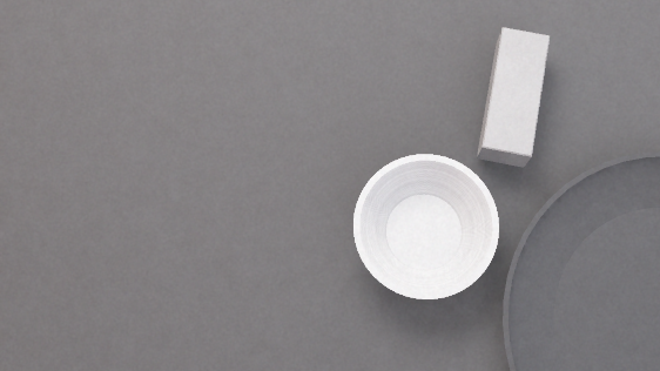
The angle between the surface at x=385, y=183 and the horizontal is 60 degrees.
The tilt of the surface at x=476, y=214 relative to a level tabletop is 60 degrees.
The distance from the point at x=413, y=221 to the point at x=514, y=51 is 11.7 centimeters.
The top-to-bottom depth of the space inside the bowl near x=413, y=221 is 2.5 centimeters.
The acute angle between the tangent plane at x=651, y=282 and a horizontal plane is 0 degrees.
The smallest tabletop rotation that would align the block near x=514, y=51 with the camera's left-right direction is 78 degrees.
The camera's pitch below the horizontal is 78 degrees.
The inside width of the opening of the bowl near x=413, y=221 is 7.3 centimeters.
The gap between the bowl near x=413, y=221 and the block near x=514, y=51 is 1.6 centimeters.
